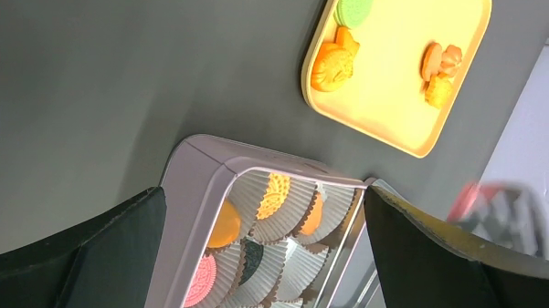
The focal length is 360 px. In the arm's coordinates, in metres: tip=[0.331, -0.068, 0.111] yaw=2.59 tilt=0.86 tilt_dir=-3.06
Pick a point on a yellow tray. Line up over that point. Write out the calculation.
Yellow tray: at (403, 49)
Where the gripper would land: (155, 135)
Error right in the picture ≈ 0.278 m
Error up in the picture ≈ 0.022 m
Picture right, in the arm's axes = (cos(yaw), sin(yaw)) = (cos(2.59), sin(2.59)) = (-0.852, 0.524)
Picture up, in the arm's axes = (-sin(yaw), cos(yaw)) = (-0.524, -0.852)
Move = error right · picture right + error up · picture up = 0.278 · (-0.852, 0.524) + 0.022 · (-0.524, -0.852) = (-0.248, 0.127) m
Goal = tip + move = (0.331, -0.068) + (-0.248, 0.127) = (0.083, 0.059) m
Length of the move = √((-0.248)² + 0.127²) = 0.279 m
Lined up before the move (within 0.02 m)? 0.279 ≥ 0.02, so no
